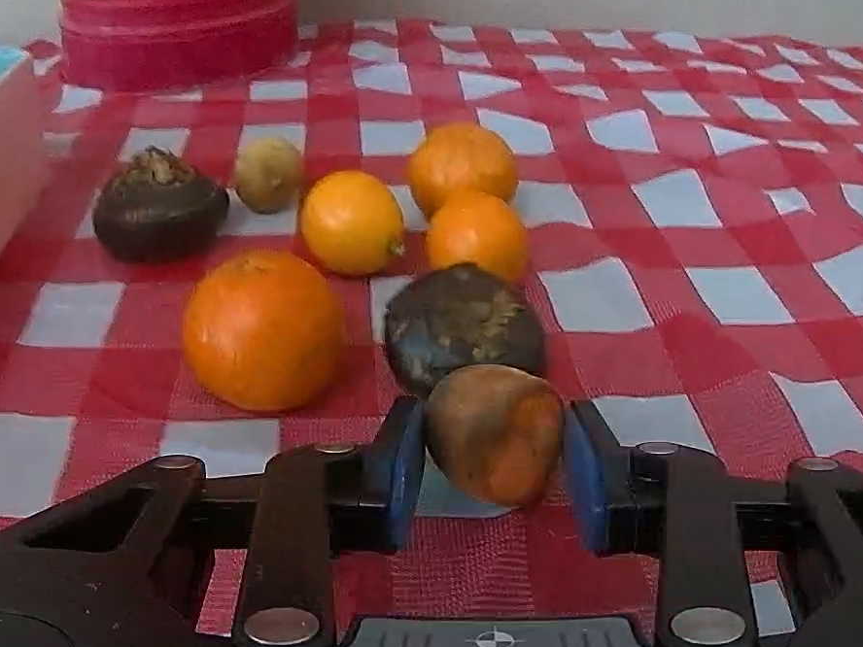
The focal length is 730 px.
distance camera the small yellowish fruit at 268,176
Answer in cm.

25.3 centimeters, roughly.

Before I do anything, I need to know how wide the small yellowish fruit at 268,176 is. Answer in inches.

It's about 1.1 inches across.

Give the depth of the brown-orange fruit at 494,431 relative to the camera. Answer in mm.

127 millimeters from the camera.

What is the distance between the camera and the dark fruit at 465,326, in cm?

Maybe 17.7 centimeters.

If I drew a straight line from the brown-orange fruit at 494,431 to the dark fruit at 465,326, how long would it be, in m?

0.052 meters or so.

